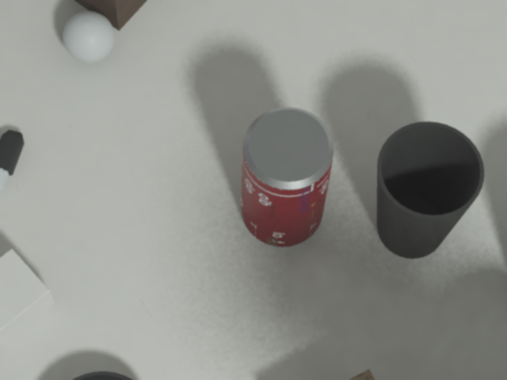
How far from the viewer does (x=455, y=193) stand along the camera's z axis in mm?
1019

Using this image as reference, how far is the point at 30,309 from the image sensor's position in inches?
39.46

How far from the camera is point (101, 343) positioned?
1018mm

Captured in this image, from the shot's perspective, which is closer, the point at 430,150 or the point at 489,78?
the point at 430,150

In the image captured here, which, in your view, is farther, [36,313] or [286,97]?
[286,97]

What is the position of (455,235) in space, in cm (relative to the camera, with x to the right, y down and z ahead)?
(16.2, 3.6, 106.0)

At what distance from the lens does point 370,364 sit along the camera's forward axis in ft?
3.332

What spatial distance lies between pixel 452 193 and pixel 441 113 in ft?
0.338

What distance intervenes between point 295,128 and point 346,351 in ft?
0.604

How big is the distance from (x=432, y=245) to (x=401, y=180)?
58 mm

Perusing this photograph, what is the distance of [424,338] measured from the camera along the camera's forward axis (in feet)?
3.362

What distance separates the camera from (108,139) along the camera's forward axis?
3.568 feet

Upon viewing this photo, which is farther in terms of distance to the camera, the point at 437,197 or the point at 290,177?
the point at 437,197

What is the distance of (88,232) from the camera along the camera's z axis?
105.4 cm

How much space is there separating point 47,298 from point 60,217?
7.8cm

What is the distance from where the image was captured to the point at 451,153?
996mm

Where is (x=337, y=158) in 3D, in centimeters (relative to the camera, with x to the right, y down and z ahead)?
(6.8, -2.6, 108.5)
